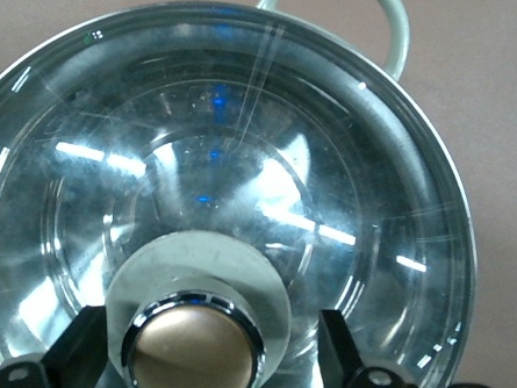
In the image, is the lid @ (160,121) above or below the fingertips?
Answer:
above
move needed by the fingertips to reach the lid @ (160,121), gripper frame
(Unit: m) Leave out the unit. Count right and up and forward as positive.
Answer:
-0.031, 0.081, 0.078
